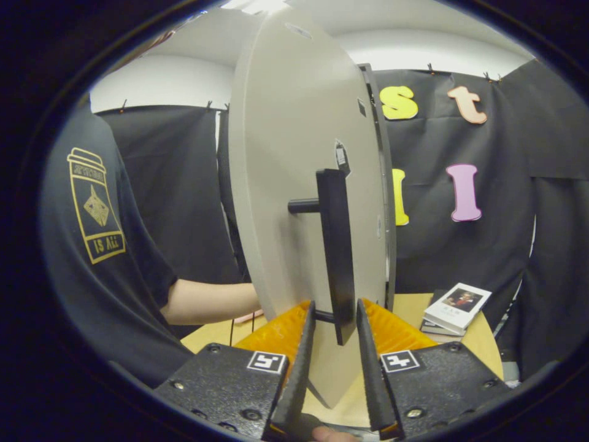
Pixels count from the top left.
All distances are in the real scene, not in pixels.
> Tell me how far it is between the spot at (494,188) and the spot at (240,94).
93.2 cm
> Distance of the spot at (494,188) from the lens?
48.3 cm
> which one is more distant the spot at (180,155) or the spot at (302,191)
The spot at (180,155)
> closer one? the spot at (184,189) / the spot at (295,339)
The spot at (295,339)
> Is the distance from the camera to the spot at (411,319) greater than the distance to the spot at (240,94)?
Yes
